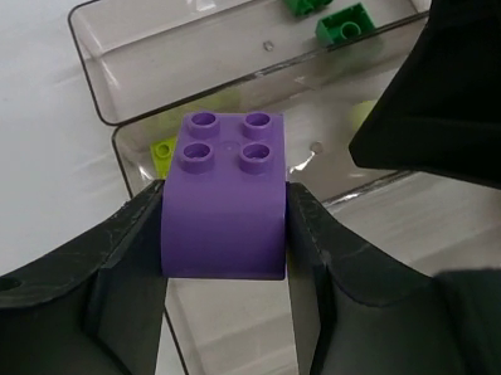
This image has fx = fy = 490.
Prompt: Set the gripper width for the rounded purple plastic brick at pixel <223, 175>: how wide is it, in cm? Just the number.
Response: 3.1

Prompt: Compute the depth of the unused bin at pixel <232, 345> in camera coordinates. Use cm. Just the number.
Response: 28.7

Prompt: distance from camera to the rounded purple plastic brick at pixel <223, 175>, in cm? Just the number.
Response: 12.9

